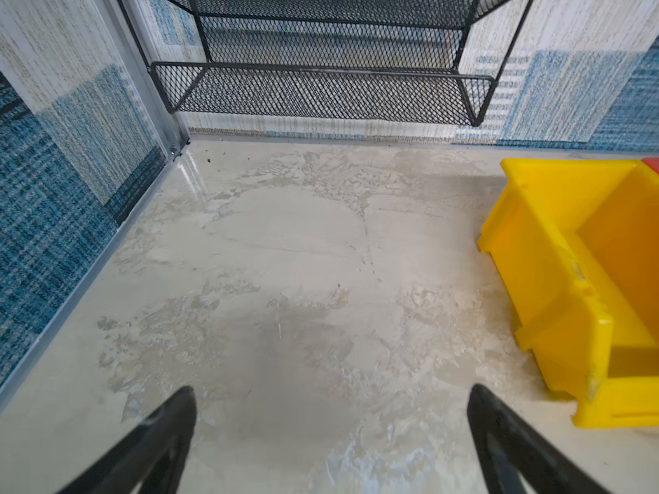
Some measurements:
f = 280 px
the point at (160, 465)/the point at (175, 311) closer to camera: point at (160, 465)
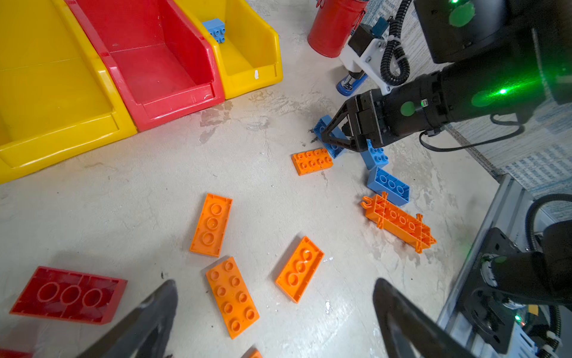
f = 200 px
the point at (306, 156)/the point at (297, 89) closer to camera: point at (306, 156)
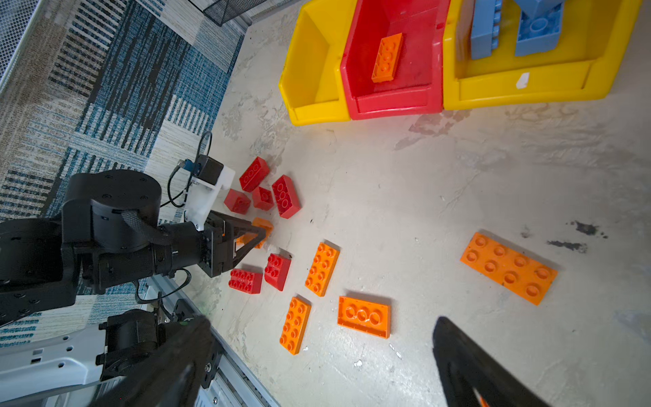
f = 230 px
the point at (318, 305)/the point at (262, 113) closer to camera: point at (318, 305)
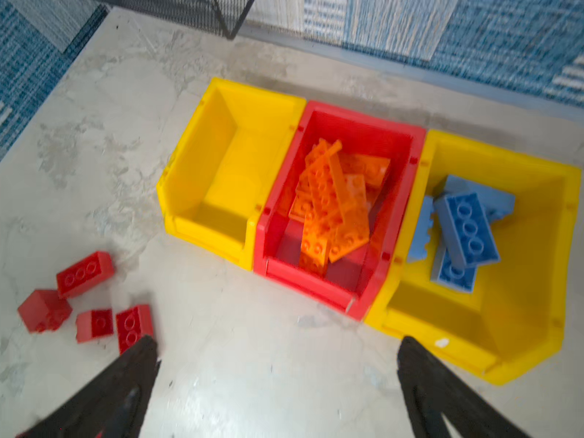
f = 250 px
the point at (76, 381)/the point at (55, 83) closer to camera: point at (76, 381)
